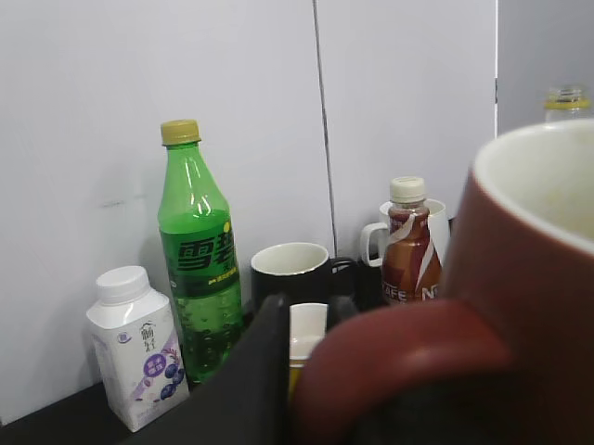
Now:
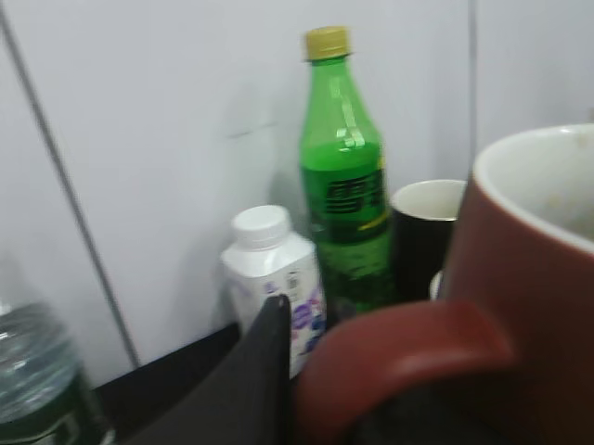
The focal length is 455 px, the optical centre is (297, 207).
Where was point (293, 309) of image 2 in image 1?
[148, 357]
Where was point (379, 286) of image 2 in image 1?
[229, 334]
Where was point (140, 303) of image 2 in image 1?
[3, 362]
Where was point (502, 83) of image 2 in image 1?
[348, 166]
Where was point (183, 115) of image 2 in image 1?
[54, 187]
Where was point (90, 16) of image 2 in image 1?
out of view
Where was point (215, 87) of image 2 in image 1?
[87, 164]
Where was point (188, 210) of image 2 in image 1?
[57, 273]
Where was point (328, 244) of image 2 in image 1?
[180, 297]
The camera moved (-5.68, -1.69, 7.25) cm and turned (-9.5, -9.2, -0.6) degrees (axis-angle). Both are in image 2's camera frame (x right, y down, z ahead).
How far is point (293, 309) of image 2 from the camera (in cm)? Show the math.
In image 1: (148, 357)
Lens distortion: small
Corrected for the turn = (148, 357) rotated by (9.5, 9.2, 0.6) degrees = (229, 272)
Shift in x = 229 - 293 = -64 px
Pixels from centre = 229 - 297 = -68 px
Depth = (focal length * move right - pixels from centre * move ahead) / shift = (455 * (-5.68) - (-68) * 7.25) / (-64) = (-2584.4 - (-493)) / (-64) = -2091.4 / (-64) = 32.7 cm
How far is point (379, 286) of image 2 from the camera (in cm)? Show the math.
In image 1: (229, 334)
Lens distortion: small
Corrected for the turn = (229, 334) rotated by (9.5, 9.2, 0.6) degrees = (303, 254)
Shift in x = 303 - 379 = -76 px
Pixels from centre = 303 - 297 = 6 px
Depth = (focal length * move right - pixels from centre * move ahead) / shift = (455 * (-5.68) - 6 * 7.25) / (-76) = (-2584.4 - 43.5) / (-76) = -2627.9 / (-76) = 34.6 cm
